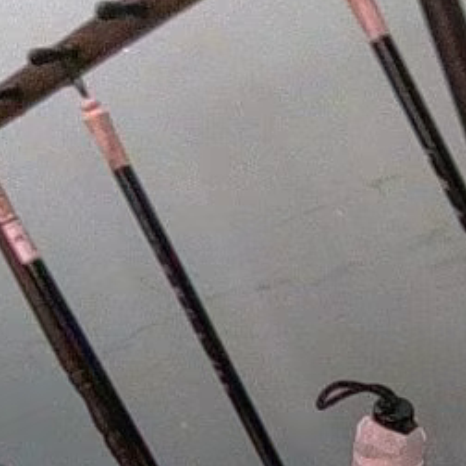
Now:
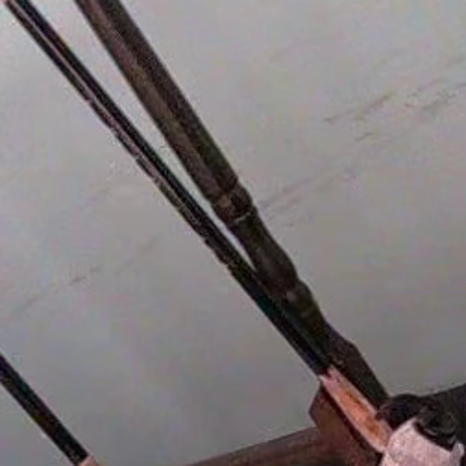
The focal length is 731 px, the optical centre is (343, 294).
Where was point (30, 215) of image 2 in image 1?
[234, 218]
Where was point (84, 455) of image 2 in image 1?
out of view
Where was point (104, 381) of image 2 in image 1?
[261, 389]
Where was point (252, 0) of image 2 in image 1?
out of view
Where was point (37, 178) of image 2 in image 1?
[251, 184]
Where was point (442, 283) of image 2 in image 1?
out of view
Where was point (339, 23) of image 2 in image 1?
out of view
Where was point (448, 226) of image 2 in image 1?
out of view
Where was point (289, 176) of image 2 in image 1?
out of view
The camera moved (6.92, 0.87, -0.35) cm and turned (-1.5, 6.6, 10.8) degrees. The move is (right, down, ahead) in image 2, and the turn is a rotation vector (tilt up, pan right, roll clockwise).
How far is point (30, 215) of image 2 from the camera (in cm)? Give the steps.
Match in image 1: (234, 218)
Lens distortion: small
With the camera's turn undone = (234, 218) rotated by (1.5, -6.6, -10.8) degrees = (131, 227)
Parallax in x = 131 - 30 = 101 px
Pixels from centre = 131 - 343 = -212 px
Depth = (focal length * move right - pixels from centre * move ahead) / parallax = (731 * 6.92 - (-212) * (-0.35)) / 101 = (5058.52 - 74.2) / 101 = 4984.32 / 101 = 49.3 cm
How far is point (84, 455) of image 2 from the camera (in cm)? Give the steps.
Match in image 1: out of view, so can't triangulate
Estimated depth ≈ 32.6 cm
